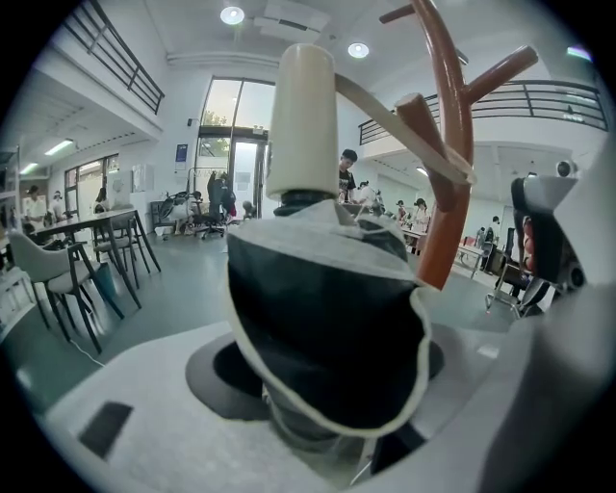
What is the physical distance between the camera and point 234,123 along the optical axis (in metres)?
2.81

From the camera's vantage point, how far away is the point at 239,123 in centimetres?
286.2

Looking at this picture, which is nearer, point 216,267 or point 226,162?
point 216,267

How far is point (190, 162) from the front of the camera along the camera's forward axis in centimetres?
258.8

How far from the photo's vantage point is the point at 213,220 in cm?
256.1

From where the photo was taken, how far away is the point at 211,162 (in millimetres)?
2922

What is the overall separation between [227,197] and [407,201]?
665.8 centimetres

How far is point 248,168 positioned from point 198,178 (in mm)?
1297

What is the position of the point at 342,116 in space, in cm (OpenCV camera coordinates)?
(92.2, -378.0, 345.2)

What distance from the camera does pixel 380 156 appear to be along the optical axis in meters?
3.63

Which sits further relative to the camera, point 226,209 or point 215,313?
point 226,209

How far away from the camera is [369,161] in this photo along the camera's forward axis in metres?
4.30

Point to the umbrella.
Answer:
(327, 327)

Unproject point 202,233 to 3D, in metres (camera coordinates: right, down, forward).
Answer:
(-2.225, -0.216, 2.574)

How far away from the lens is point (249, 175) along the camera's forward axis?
3.47 m

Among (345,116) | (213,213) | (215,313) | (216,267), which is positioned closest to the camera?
(215,313)

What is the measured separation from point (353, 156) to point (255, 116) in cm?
321.5

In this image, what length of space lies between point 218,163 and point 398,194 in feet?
20.79
